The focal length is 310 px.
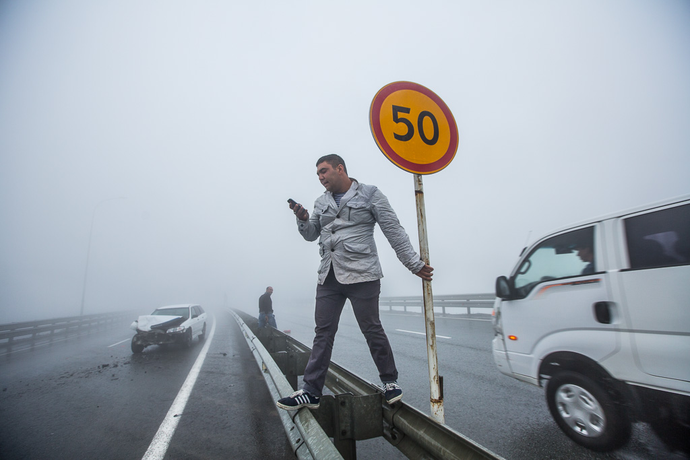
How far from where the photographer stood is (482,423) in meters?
2.98

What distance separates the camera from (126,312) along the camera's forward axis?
25453 millimetres

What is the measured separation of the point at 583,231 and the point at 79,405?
6429 mm

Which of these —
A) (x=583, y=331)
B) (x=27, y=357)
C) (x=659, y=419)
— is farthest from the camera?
(x=27, y=357)

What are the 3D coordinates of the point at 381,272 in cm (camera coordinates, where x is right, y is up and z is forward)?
(29, -34, 243)

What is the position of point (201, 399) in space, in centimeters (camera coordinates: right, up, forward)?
(-201, -239, 432)

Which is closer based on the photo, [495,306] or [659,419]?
[659,419]

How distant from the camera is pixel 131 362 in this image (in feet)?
24.1

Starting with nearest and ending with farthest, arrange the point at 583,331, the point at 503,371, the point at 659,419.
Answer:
the point at 659,419, the point at 583,331, the point at 503,371

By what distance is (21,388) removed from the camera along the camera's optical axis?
17.0ft

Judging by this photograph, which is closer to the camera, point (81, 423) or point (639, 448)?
point (639, 448)

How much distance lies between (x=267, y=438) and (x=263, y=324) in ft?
25.1

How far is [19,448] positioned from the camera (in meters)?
2.92

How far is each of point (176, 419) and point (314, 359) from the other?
2.45m

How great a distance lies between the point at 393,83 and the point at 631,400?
2.93 metres

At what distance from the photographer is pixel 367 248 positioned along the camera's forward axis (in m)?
2.38

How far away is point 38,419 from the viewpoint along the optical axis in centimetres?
372

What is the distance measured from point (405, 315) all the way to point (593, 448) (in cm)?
1544

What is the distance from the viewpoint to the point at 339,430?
6.86 ft

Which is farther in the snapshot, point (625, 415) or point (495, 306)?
point (495, 306)

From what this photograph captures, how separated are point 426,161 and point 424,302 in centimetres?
107

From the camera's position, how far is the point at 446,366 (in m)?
5.33

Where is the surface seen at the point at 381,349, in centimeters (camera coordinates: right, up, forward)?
(27, -90, 232)
